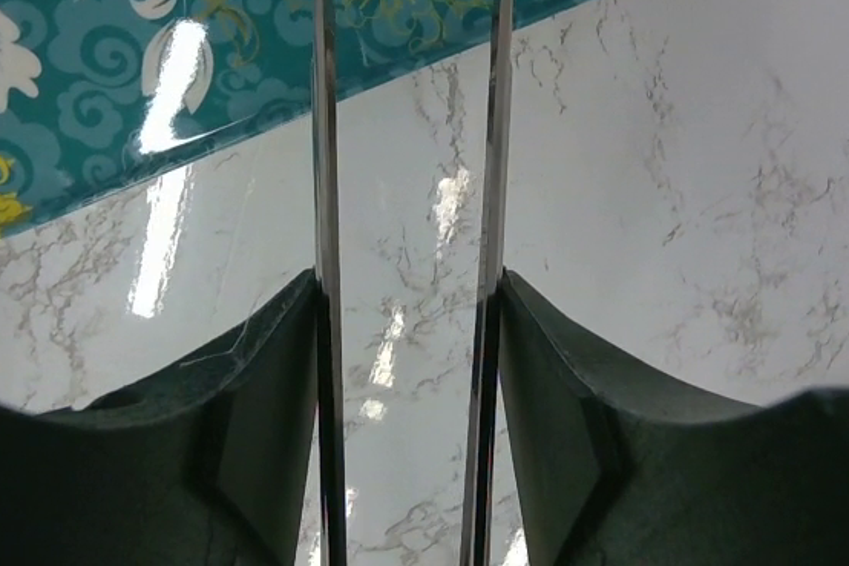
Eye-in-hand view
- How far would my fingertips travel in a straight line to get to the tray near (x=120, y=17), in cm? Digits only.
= 19.5
